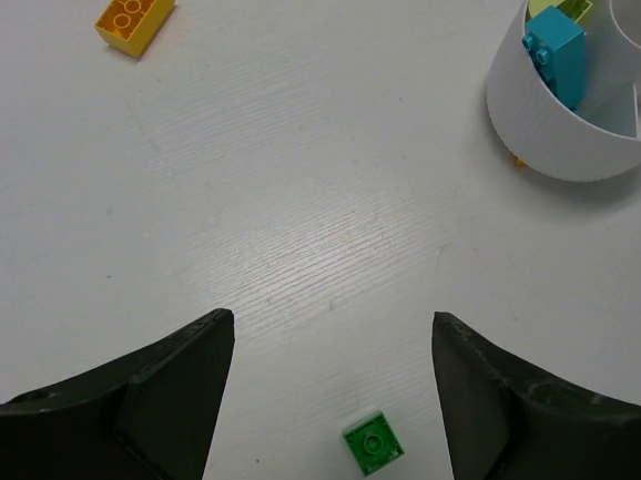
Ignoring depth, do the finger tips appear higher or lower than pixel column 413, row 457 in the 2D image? Higher.
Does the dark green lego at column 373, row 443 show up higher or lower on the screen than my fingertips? Lower.
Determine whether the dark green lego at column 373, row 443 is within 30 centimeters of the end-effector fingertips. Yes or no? Yes.
